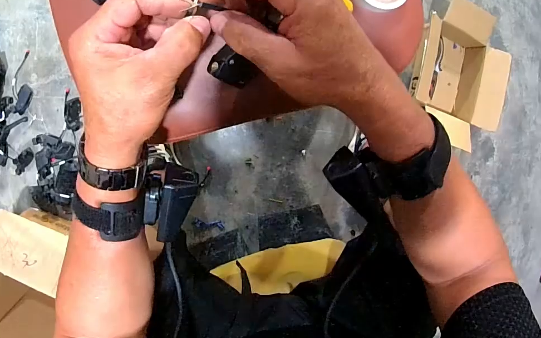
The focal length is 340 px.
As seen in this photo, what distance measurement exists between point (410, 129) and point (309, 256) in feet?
1.292

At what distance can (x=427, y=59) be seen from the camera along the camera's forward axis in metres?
0.628

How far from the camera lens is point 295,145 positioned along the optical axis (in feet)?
2.627

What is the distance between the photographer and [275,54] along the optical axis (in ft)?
0.669

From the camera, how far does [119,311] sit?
0.868 feet

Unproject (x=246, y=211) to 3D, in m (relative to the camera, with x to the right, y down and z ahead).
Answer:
(-0.059, 0.106, 0.841)

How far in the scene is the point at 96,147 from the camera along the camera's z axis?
21.2 centimetres

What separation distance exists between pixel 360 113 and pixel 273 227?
576 mm

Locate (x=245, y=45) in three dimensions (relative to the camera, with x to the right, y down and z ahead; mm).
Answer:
(-14, -79, 209)

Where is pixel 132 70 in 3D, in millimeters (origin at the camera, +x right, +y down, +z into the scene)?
(-81, -59, 186)

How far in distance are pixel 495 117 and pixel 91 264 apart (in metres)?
0.843

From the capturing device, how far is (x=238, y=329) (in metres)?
0.437

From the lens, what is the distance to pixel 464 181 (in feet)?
0.831

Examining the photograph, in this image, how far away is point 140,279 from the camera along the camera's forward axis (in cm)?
27.4

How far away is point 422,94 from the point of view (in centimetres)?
66.0

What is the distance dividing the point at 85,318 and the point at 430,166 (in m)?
0.310

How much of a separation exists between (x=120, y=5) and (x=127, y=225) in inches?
6.36
